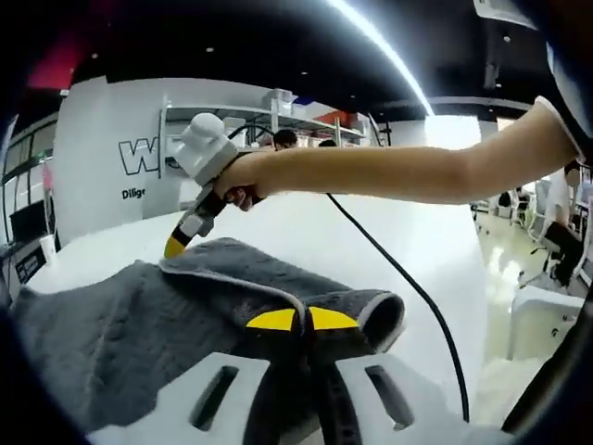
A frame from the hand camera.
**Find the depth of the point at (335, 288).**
0.196 metres.

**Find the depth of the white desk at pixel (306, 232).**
0.441 metres.

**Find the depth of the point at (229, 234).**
0.454 metres.

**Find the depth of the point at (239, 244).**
0.345 metres.

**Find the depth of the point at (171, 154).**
1.730 metres.

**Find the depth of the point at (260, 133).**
2.987 metres.

